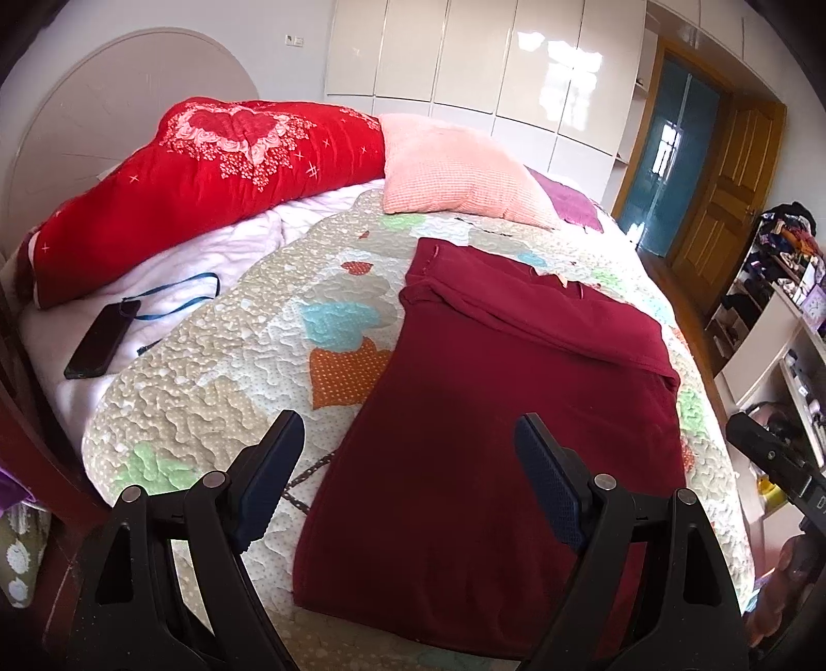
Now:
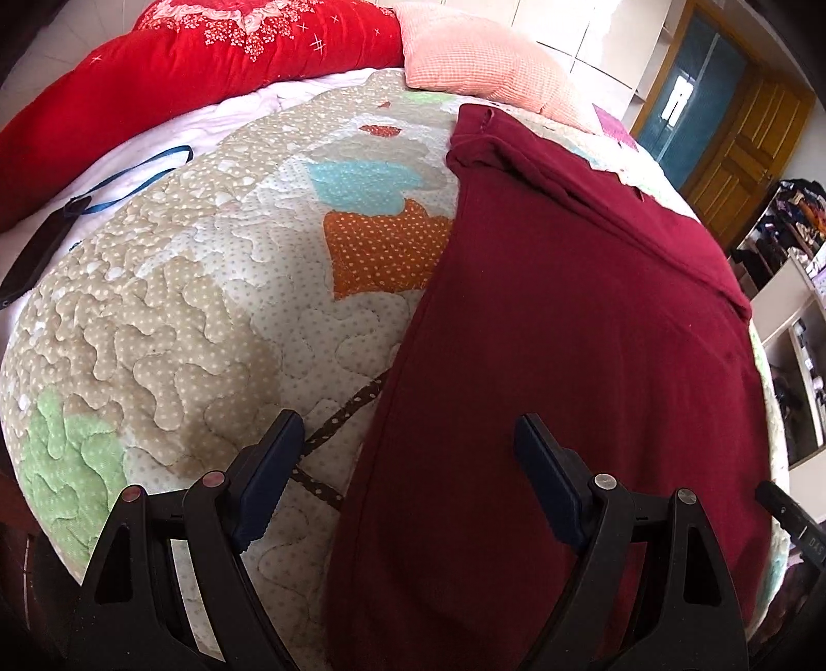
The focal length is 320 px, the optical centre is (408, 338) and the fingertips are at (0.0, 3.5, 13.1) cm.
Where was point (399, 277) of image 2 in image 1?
[350, 397]
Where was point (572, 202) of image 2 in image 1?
[494, 323]
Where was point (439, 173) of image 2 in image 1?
[393, 309]
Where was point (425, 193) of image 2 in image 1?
[378, 330]
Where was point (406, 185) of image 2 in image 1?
[366, 324]
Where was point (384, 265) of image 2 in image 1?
[342, 388]
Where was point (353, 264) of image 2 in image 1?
[324, 388]
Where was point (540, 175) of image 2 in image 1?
[467, 306]
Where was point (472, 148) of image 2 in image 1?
[415, 290]
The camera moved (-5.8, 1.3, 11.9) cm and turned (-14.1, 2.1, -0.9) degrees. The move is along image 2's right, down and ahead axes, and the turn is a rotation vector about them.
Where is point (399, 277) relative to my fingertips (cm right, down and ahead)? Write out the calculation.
Match in image 1: (350, 397)
Lens distortion: small
Corrected for the turn = (350, 397) rotated by (14.1, -2.1, 0.9) degrees = (338, 317)
Parallax in x = 338 - 399 = -61 px
Pixels from centre = 338 - 408 = -70 px
Depth = (focal length * move right - pixels from centre * move ahead) / parallax = (320 * (-5.8) - (-70) * 11.9) / (-61) = (-1856 - (-833)) / (-61) = -1023 / (-61) = 16.8 cm
Right of the camera = (x - centre x) * depth / focal length = (399 - 408) * 16.8 / 320 = -0.5 cm
Down from the camera = (y - centre y) * depth / focal length = (277 - 338) * 16.8 / 320 = -3.2 cm
Offset = (right, down, depth) - fingertips = (-0.5, -3.2, 16.8) - (0.0, 3.5, 13.1) = (-0.5, -6.7, 3.7) cm
Between the fingers? no
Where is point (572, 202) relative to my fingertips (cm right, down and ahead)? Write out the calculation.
Match in image 1: (494, 323)
Lens distortion: too large to triangulate
Estimated depth ≈ 23.5 cm
Right of the camera ≈ 14.4 cm
Down from the camera ≈ -12.0 cm
Offset = (right, down, depth) - fingertips = (14.4, -12.0, 23.5) - (0.0, 3.5, 13.1) = (14.4, -15.5, 10.4) cm
Between the fingers? no
